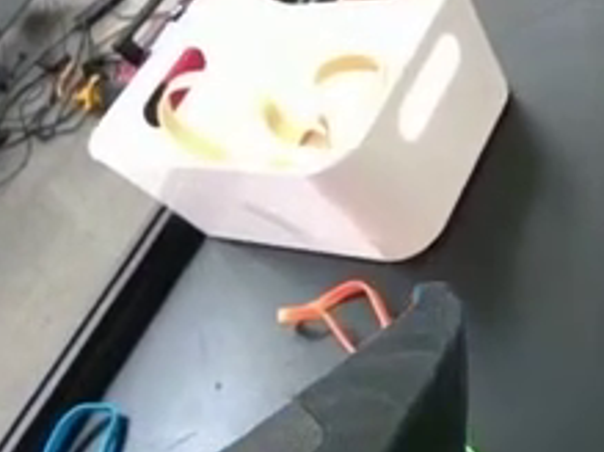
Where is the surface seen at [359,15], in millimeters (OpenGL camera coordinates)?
(33, 117, -496)

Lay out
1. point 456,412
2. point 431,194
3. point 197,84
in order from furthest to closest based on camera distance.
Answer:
point 197,84 → point 431,194 → point 456,412

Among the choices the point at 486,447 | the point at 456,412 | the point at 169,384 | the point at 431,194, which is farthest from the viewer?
the point at 169,384

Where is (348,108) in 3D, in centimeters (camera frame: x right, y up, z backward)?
(2.8, 6.8, -52.1)

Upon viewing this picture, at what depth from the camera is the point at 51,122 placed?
9.414 feet

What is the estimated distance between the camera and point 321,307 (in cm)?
44.4

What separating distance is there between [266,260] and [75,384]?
0.389ft

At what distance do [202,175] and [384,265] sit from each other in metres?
0.10

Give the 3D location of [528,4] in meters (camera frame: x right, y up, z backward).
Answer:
(0.131, 0.130, -0.502)

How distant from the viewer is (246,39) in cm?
54.4

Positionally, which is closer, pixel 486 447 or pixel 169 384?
pixel 486 447

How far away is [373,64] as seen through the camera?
0.51 metres

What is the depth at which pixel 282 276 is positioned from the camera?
1.591 ft

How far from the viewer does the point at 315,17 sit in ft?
1.70

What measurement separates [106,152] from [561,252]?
25.0 centimetres

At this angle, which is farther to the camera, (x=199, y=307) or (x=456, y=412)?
(x=199, y=307)

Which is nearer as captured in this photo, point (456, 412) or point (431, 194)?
point (456, 412)

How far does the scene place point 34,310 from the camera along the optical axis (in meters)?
2.29

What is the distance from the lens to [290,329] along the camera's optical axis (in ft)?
1.50

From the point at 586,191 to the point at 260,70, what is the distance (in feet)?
0.75

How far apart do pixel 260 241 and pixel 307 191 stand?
10.6 cm

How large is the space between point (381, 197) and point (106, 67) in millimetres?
2573

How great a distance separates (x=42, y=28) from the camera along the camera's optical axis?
10.962ft
